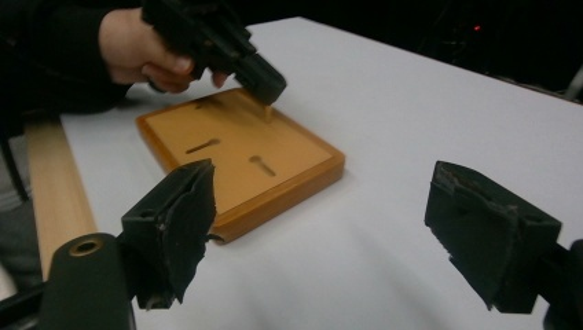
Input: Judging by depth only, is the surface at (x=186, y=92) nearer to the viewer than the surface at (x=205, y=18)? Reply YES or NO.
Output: NO
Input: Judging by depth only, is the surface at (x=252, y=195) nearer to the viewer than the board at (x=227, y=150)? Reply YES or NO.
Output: YES
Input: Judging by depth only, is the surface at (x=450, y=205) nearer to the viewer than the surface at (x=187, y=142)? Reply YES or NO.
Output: YES
